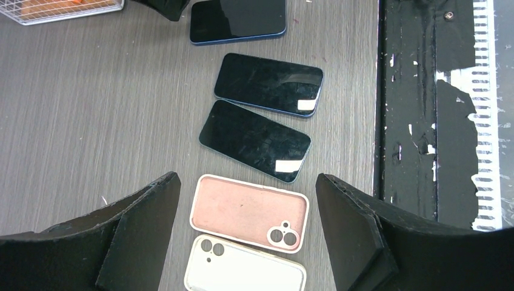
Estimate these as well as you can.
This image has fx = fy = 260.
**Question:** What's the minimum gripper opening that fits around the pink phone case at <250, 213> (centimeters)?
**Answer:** 7.7

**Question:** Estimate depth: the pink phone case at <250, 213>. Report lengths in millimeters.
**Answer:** 347

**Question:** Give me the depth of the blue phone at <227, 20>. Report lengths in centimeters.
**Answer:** 39.2

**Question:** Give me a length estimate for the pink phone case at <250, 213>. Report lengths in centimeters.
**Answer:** 15.3

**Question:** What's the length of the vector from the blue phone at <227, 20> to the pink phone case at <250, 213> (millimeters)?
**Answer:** 283

